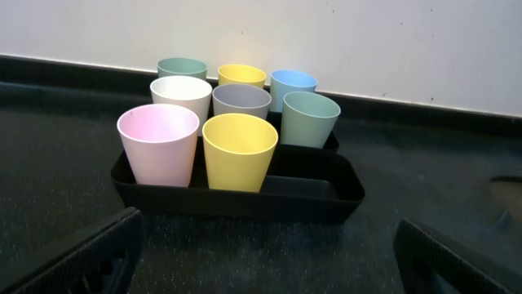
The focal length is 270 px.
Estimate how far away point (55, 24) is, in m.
0.456
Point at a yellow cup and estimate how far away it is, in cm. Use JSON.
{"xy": [240, 135], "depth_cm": 31.0}
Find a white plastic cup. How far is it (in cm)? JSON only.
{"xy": [183, 91], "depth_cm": 37.0}
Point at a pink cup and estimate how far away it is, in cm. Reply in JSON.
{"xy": [157, 126], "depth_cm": 29.1}
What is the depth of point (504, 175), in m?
0.438
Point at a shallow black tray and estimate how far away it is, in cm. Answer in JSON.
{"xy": [312, 190], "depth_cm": 34.2}
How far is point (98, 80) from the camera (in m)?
0.495
